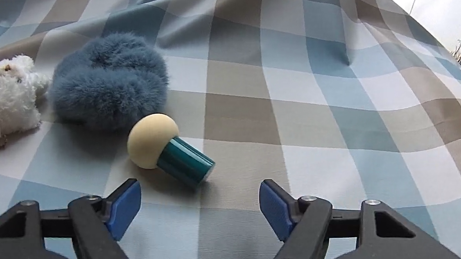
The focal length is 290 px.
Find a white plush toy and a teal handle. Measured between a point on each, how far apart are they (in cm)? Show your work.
White plush toy: pixel (6, 96), depth ~ 18.3 cm
Teal handle: pixel (170, 149), depth ~ 17.2 cm
Offset across the image ~ 13.2 cm
Depth offset = 18.3 - 17.2 = 1.1 cm
Distance = sqrt(offset across the image**2 + depth offset**2) = sqrt(13.2**2 + 1.1**2) = 13.2 cm
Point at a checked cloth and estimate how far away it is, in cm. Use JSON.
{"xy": [274, 98], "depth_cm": 27.3}
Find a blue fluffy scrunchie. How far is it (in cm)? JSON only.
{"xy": [112, 83], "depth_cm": 19.3}
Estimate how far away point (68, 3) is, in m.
0.36
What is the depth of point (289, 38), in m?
0.35
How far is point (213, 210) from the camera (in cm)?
17.3
